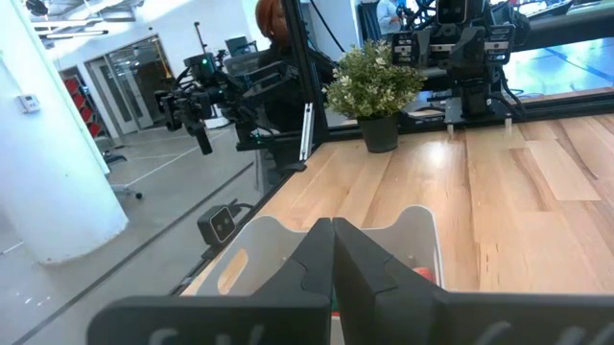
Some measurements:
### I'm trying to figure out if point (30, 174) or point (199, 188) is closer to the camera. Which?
point (30, 174)

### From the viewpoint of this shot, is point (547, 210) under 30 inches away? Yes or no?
Yes

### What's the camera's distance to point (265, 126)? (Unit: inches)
35.8

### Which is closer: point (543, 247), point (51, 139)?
point (543, 247)

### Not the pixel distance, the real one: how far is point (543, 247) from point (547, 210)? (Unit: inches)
2.9

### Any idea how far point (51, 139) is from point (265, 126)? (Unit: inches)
82.4

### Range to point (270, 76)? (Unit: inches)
35.1

